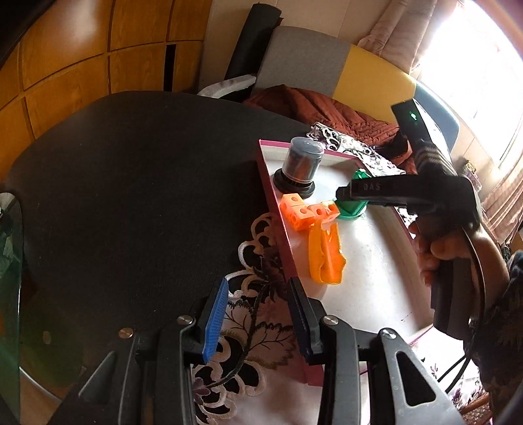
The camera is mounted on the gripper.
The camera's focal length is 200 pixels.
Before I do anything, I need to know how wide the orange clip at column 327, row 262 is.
31 mm
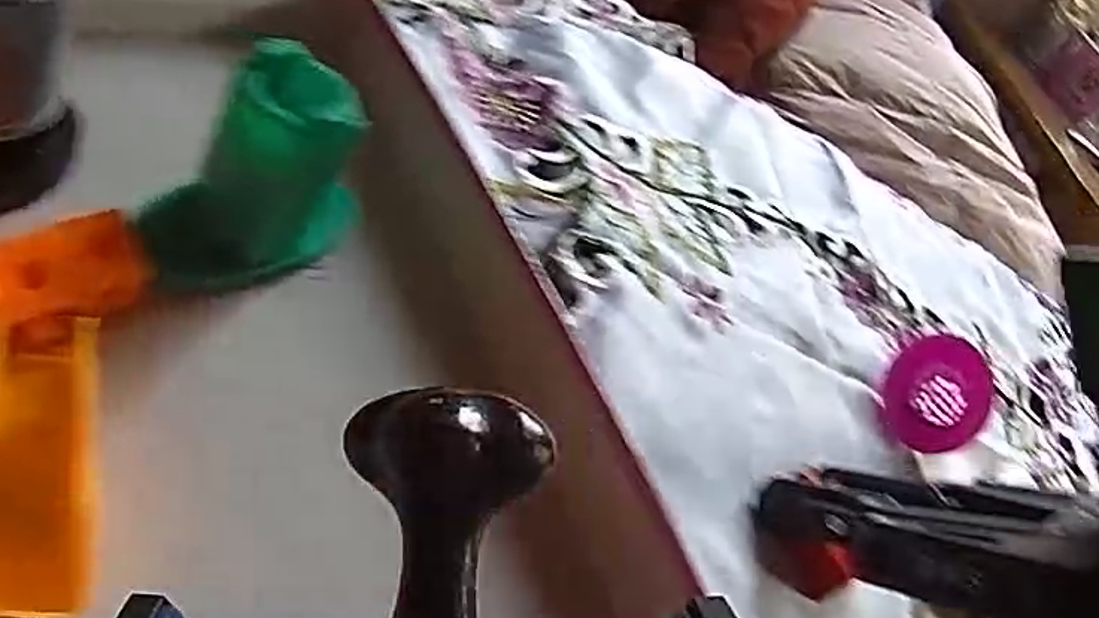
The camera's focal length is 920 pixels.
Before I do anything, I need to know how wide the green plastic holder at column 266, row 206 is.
69 mm
